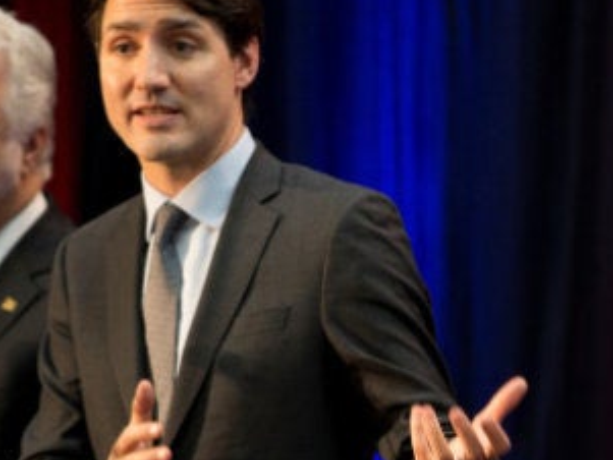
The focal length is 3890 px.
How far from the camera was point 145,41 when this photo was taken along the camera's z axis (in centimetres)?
647

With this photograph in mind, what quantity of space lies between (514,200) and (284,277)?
7.96 feet

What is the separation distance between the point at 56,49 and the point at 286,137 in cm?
128

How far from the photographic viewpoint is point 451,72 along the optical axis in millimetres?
8943

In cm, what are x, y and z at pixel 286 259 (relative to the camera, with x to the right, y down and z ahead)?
(-3, 5, 627)

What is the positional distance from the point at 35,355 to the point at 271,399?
5.48 ft

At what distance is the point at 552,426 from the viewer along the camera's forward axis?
27.5ft

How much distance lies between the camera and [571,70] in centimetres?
854

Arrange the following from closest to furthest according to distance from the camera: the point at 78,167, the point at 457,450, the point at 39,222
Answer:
the point at 457,450 → the point at 39,222 → the point at 78,167

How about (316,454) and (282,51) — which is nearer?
(316,454)

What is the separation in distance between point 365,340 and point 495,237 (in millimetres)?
2581

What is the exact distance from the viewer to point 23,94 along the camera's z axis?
8253mm

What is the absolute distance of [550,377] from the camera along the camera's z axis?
8409 millimetres

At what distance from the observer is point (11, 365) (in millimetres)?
7635

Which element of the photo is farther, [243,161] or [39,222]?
[39,222]

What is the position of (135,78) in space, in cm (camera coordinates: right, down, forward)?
(-28, -25, 646)

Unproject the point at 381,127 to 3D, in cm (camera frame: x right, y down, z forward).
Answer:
(18, -24, 918)

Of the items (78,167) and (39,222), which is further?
(78,167)

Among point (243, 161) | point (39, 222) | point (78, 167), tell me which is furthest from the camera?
point (78, 167)

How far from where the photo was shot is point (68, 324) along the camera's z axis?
6.77 metres

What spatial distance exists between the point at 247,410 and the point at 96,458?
50 centimetres

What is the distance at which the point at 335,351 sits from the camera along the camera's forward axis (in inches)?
244

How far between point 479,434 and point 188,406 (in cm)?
87
